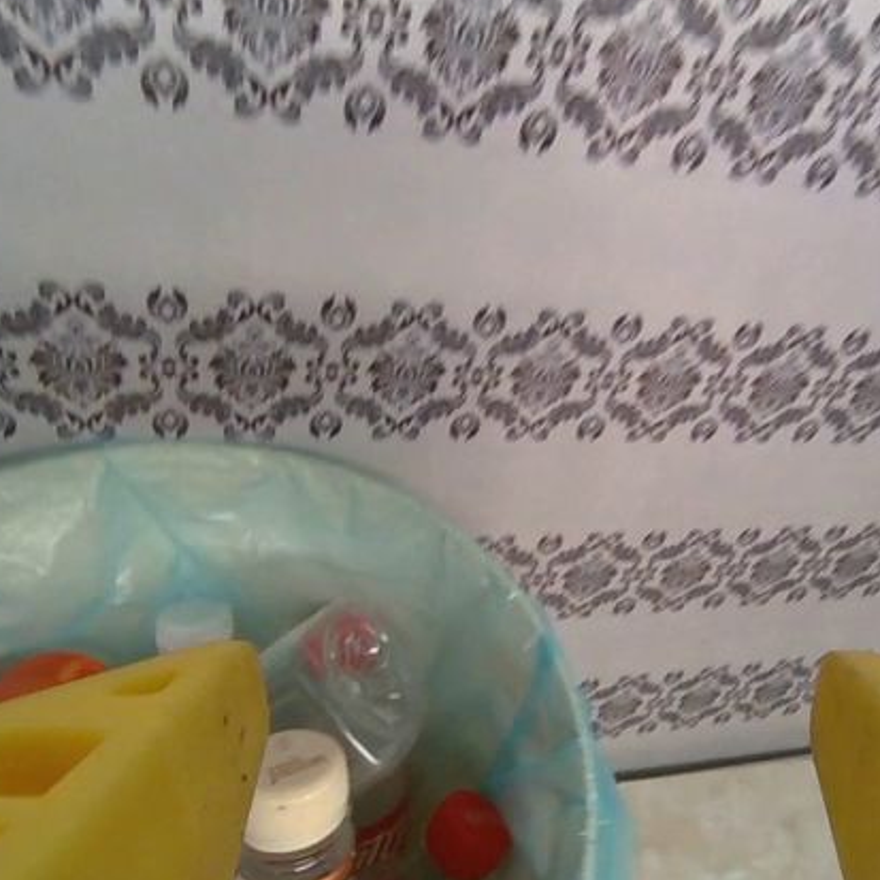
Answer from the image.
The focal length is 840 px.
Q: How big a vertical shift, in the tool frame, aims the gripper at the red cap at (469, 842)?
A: 21.0 cm down.
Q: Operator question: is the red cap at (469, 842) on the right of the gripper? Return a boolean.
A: False
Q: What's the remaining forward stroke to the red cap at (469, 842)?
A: 12.8 cm.
